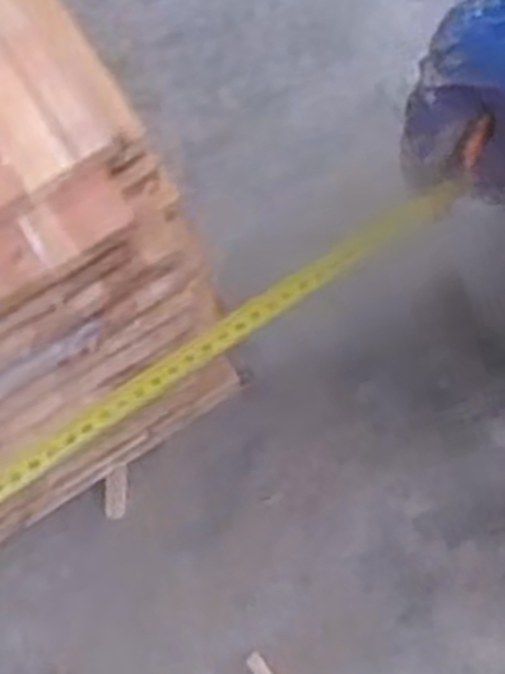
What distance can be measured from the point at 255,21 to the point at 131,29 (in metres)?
0.153

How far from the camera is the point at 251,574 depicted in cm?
127.1

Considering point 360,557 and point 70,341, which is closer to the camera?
point 70,341

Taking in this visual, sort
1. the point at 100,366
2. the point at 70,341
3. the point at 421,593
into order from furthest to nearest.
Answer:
the point at 421,593 > the point at 100,366 > the point at 70,341

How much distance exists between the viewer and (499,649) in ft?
3.950

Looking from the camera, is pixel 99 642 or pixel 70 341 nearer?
pixel 70 341

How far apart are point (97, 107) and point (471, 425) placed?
747 mm

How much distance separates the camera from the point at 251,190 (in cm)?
133.7

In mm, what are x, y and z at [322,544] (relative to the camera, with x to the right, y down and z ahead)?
(81, 242, 1271)

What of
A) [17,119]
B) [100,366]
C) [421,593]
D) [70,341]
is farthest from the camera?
[421,593]

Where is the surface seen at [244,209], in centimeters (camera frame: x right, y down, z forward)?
(-0.8, -15.0, 132.9)

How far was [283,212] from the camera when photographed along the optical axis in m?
1.331

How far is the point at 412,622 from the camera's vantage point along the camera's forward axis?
4.044ft

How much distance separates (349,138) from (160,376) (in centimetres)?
86.1

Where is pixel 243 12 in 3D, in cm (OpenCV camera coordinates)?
(-0.9, -40.1, 141.9)

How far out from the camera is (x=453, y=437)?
1.269 meters

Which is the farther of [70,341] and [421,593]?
[421,593]

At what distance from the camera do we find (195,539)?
1279 millimetres

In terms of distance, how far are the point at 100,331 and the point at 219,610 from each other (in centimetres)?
58.4

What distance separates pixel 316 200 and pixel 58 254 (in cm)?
73.2

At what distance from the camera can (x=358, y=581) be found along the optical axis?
125.6 cm

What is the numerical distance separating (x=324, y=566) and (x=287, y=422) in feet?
0.567

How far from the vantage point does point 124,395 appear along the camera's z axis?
1.783 ft
